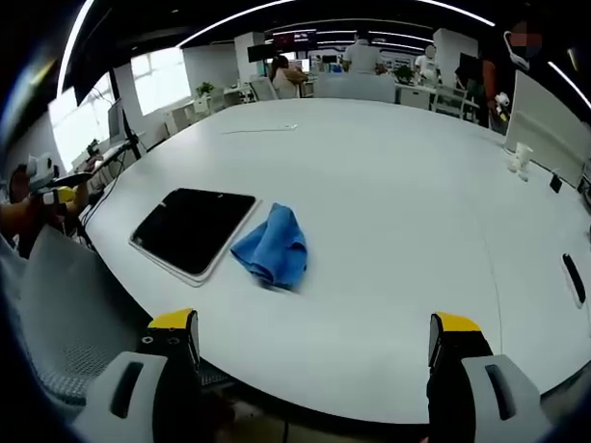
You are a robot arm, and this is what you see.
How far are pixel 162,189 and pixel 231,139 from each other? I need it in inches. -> ~11.8 in
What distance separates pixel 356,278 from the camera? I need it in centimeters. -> Close to 20.3 cm.
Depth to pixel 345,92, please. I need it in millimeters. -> Around 1044 mm.
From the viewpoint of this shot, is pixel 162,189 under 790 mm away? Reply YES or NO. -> YES
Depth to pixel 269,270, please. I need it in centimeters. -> It's 19.5 cm away.
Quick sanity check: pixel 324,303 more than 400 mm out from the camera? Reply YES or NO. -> NO
